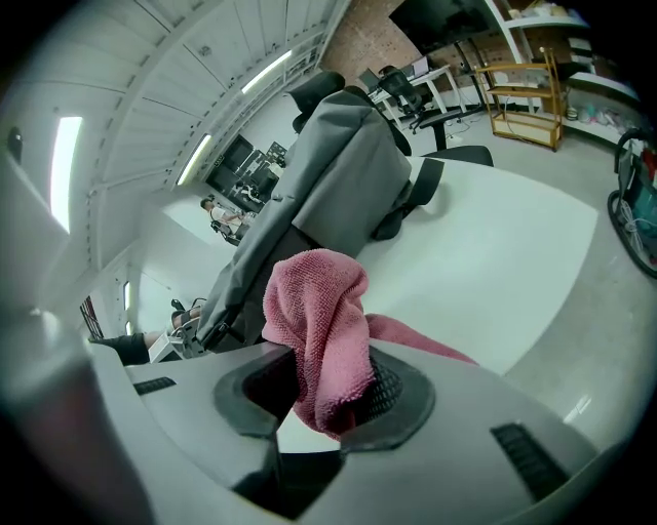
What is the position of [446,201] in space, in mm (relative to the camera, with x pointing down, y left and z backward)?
(-69, -143, -151)

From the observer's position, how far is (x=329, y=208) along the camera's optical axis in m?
0.15

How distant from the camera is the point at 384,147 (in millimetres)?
156

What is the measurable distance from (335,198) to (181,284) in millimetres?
4604

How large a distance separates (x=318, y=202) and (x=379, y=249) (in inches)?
3.78

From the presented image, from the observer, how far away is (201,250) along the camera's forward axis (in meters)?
2.76

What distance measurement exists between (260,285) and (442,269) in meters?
0.18

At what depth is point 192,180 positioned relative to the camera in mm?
3453

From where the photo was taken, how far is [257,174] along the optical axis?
14.353 ft

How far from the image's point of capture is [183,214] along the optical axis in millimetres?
2577

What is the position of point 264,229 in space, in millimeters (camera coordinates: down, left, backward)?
(-31, 63, -152)

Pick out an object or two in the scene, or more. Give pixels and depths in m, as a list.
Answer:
- pink cloth (318, 318): 0.069 m

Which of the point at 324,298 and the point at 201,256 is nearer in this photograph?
the point at 324,298

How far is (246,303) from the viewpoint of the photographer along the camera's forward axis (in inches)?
6.57

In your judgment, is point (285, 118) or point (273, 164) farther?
point (285, 118)

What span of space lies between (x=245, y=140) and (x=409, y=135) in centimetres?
445.0

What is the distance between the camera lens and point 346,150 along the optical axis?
0.14 meters

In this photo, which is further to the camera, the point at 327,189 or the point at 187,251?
the point at 187,251
